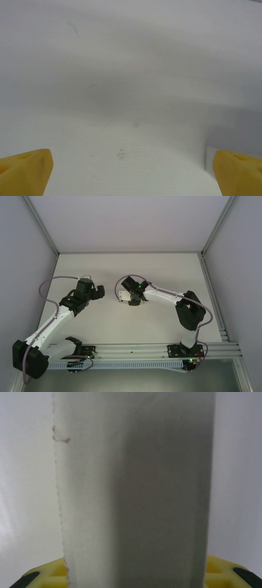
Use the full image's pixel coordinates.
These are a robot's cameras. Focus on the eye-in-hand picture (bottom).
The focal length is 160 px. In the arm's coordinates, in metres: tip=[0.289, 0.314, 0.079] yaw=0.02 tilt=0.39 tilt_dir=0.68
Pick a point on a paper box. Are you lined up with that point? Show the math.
Paper box: at (135, 494)
Spot straight below the gripper: (112, 515)
Error right in the image ≈ -0.010 m (measured in the arm's xy plane; from this camera angle, the point appears right of the landing spot)
Error up in the image ≈ 0.042 m
Image right, in the arm's axes = (cos(yaw), sin(yaw)) = (cos(0.02), sin(0.02)) = (1.000, 0.020)
Image up, in the arm's axes = (-sin(yaw), cos(yaw)) = (-0.020, 1.000)
Move = error right × image right + error up × image up = -0.010 × (1.000, 0.020) + 0.042 × (-0.020, 1.000) = (-0.011, 0.042) m
Target = tip + move = (0.289, 0.314) + (-0.011, 0.042) = (0.278, 0.356) m
Distance to move = √((-0.011)² + 0.042²) = 0.043 m
Lined up (within 0.02 m)? 0.043 ≥ 0.02, so no
